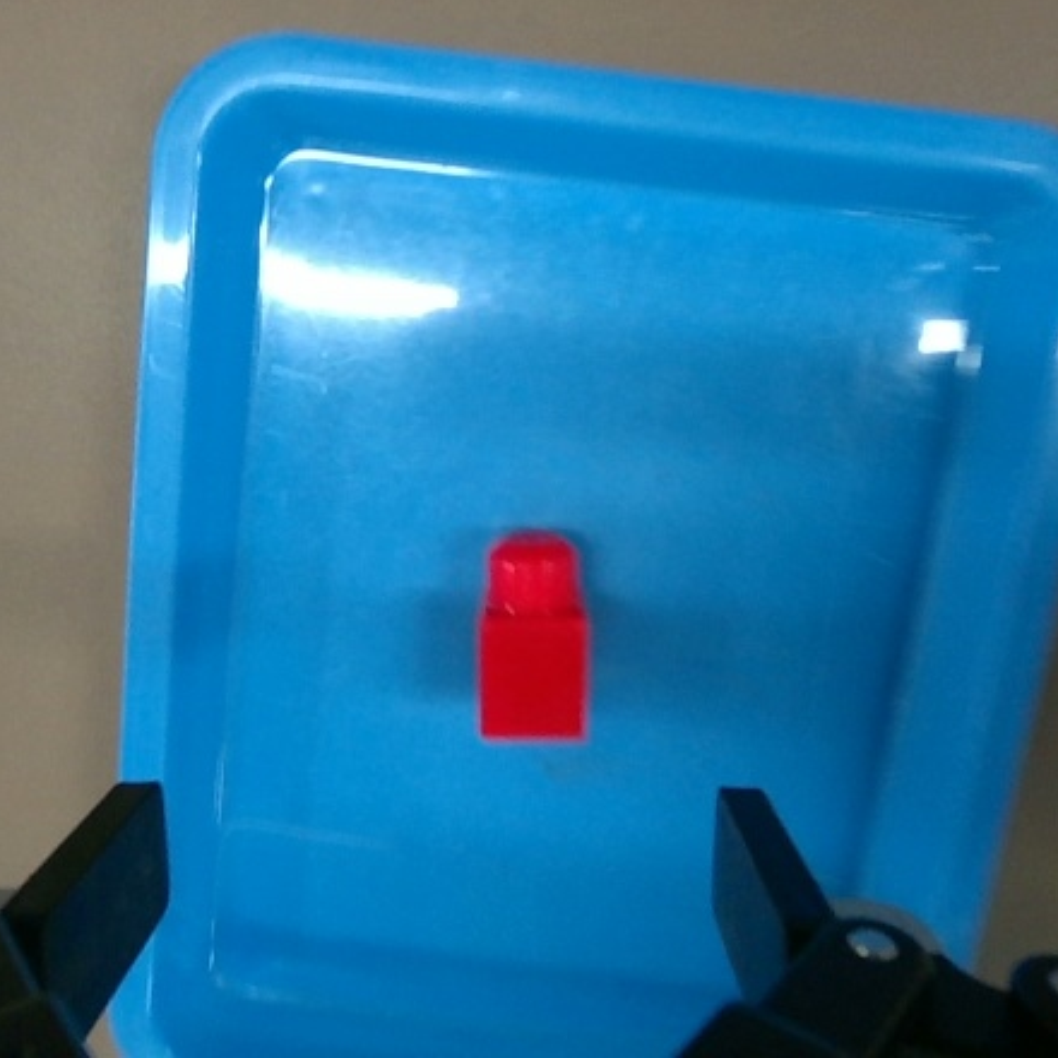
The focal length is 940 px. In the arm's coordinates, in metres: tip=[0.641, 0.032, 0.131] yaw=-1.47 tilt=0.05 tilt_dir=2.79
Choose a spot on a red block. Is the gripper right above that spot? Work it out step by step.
Red block: pixel (535, 648)
Spot straight below the gripper: (470, 659)
Offset right in the picture ≈ 0.019 m
Offset up in the picture ≈ 0.004 m
Picture right, in the arm's axes = (cos(yaw), sin(yaw)) = (cos(-1.47), sin(-1.47)) = (0.101, -0.995)
Picture up, in the arm's axes = (-sin(yaw), cos(yaw)) = (0.995, 0.101)
Move = offset right × picture right + offset up × picture up = 0.019 × (0.101, -0.995) + 0.004 × (0.995, 0.101) = (0.006, -0.019) m
New position = tip + move = (0.641, 0.032) + (0.006, -0.019) = (0.647, 0.013) m
Distance to move = √(0.006² + (-0.019)²) = 0.01992 m
Lined up (within 0.02 m)? 0.01992 < 0.02, so yes
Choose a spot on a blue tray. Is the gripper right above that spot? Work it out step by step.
Blue tray: pixel (770, 347)
Spot straight below the gripper: (470, 659)
Offset right in the picture ≈ 0.091 m
Offset up in the picture ≈ 0.088 m
Picture right, in the arm's axes = (cos(yaw), sin(yaw)) = (cos(-1.47), sin(-1.47)) = (0.101, -0.995)
Picture up, in the arm's axes = (-sin(yaw), cos(yaw)) = (0.995, 0.101)
Move = offset right × picture right + offset up × picture up = 0.091 × (0.101, -0.995) + 0.088 × (0.995, 0.101) = (0.097, -0.082) m
New position = tip + move = (0.641, 0.032) + (0.097, -0.082) = (0.738, -0.050) m
Distance to move = √(0.097² + (-0.082)²) = 0.127 m
Lined up (within 0.02 m)? 0.127 ≥ 0.02, so no
